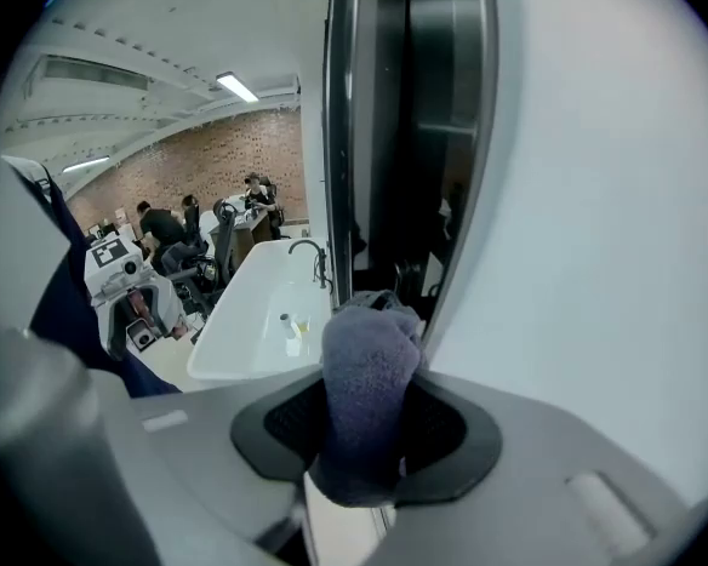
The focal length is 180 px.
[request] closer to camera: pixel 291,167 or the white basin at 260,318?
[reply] Comparing pixel 291,167 and the white basin at 260,318, the smaller distance from the camera belongs to the white basin at 260,318.
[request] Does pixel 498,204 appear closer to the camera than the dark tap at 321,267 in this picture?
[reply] yes
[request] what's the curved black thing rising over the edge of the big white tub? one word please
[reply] tap
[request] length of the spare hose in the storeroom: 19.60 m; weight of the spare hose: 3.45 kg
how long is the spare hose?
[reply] the spare hose is 19.60 m long.
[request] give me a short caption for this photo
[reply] A gripper holds up a bunched cloth near a white tub in a busy room.
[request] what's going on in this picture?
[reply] a gripper is holding a grey-purple cloth in front of a mirror or glass panel, with a white tub, another gripper device and people by a brick wall in the background.
